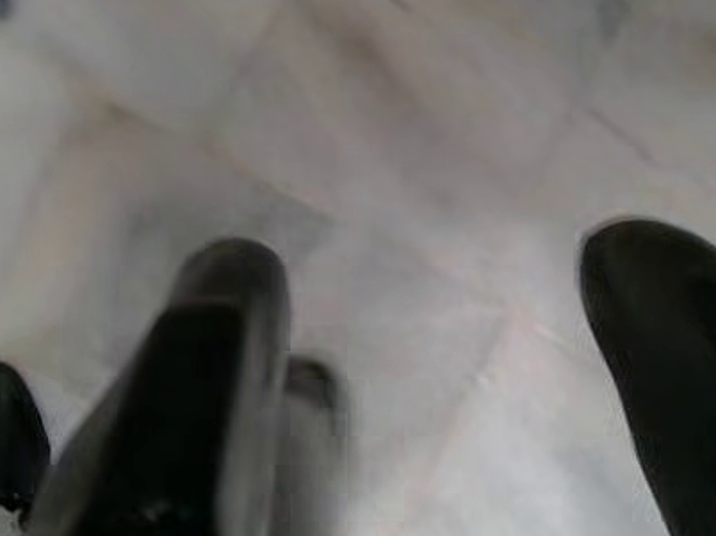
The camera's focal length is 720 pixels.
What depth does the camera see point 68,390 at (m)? 0.64 m.
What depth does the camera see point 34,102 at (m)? 0.64 m.
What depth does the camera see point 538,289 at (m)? 0.64 m.
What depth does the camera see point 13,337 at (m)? 0.64 m.
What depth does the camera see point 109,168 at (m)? 0.64 m.
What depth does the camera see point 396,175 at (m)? 0.64 m.
